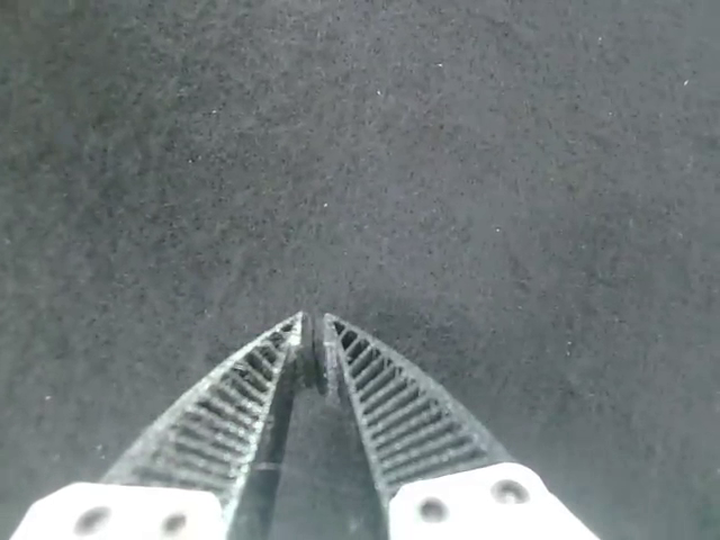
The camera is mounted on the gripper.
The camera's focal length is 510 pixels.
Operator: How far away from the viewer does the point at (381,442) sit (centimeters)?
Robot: 8.7
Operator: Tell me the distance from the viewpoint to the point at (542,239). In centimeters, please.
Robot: 16.8
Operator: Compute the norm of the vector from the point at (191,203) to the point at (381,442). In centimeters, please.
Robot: 9.4
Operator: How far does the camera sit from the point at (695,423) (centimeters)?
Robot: 16.8
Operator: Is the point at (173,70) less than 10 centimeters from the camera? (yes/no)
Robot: No.
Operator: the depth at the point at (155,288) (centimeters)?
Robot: 14.4
